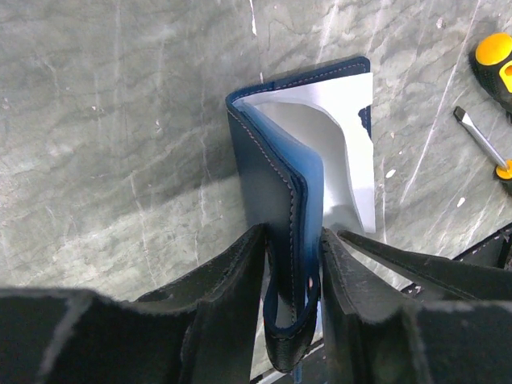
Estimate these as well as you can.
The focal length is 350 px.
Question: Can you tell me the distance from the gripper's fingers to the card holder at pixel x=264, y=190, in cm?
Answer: Approx. 2.4 cm.

